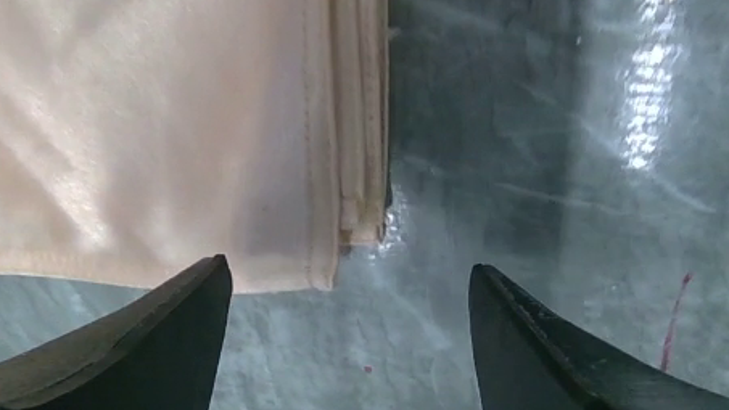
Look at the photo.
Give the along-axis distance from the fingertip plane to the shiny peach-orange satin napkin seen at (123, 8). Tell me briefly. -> Around 5.0 cm forward.
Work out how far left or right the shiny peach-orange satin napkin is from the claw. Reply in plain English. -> 5.5 cm left to line up with the shiny peach-orange satin napkin.
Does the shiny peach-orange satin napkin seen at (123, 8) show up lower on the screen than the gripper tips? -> No.
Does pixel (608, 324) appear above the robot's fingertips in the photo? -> No.
